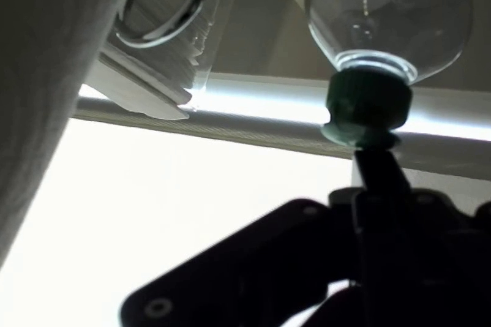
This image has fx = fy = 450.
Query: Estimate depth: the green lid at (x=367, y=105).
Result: It's roughly 15.0 cm from the lens.
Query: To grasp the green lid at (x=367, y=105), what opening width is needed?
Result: I'd say 2.9 cm.
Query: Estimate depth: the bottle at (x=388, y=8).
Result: Its depth is about 15.2 cm.
